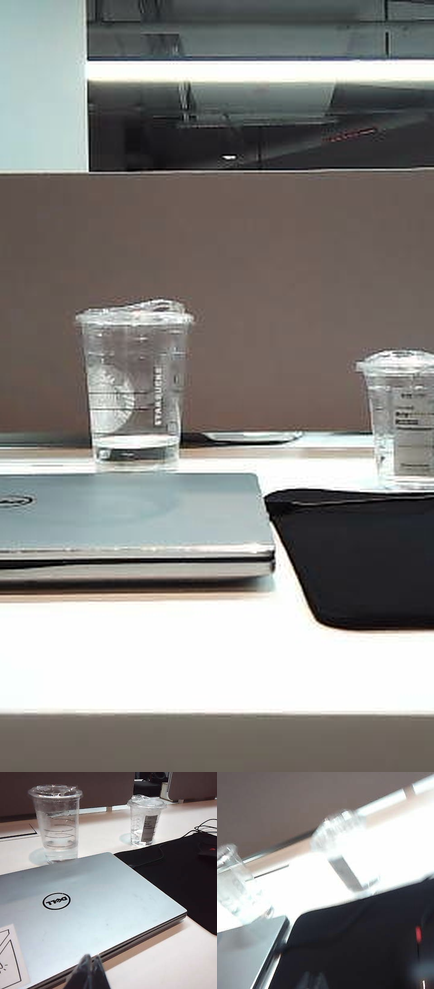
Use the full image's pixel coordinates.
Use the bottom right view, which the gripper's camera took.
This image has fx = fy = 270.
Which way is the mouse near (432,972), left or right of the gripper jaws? Right.
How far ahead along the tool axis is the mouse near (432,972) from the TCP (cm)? 10.2cm.
